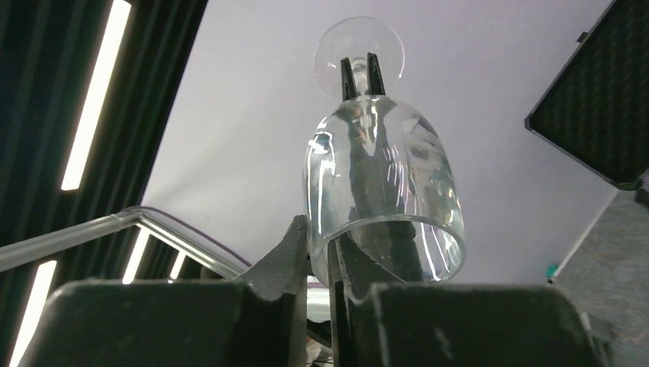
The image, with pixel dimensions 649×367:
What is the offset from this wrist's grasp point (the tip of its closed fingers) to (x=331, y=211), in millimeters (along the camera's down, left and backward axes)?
(-7, -5, 26)

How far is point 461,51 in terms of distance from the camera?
67.1 cm

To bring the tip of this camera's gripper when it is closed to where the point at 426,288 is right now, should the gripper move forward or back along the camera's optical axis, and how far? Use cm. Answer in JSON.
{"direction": "back", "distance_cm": 11.6}

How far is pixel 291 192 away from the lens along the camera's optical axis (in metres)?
0.806

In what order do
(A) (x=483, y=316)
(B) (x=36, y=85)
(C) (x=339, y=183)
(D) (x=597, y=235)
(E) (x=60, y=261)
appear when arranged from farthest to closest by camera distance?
(E) (x=60, y=261) → (B) (x=36, y=85) → (D) (x=597, y=235) → (C) (x=339, y=183) → (A) (x=483, y=316)

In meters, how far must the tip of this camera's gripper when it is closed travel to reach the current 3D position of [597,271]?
0.604

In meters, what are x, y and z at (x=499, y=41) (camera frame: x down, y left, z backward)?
(-0.285, -0.351, -0.653)

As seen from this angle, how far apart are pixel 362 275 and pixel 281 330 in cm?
3.6

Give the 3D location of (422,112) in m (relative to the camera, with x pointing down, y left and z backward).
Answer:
(-0.154, -0.215, -0.709)

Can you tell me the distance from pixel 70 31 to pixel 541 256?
2.264 meters

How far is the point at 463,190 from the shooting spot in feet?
2.356

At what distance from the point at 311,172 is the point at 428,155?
1.97 inches

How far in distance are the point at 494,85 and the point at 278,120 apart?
1.546 ft

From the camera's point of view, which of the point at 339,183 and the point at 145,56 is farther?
the point at 145,56

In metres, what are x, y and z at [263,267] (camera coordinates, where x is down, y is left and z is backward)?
(0.022, 0.016, -0.088)

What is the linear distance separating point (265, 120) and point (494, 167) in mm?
522

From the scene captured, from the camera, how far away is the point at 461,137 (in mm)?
700

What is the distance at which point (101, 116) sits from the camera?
6.926 ft

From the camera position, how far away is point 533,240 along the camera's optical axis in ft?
2.311

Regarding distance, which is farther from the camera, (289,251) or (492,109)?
(492,109)

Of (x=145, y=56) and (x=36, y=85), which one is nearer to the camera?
(x=36, y=85)

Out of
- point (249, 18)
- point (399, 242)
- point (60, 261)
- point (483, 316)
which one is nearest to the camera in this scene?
point (483, 316)

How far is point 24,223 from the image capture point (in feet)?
6.330

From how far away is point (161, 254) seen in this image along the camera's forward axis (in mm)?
3653

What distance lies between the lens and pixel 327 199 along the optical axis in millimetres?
128

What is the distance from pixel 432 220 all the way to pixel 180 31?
2.740 metres

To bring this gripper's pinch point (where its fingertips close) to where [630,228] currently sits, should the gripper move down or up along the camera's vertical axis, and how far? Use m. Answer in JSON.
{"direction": "down", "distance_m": 0.053}
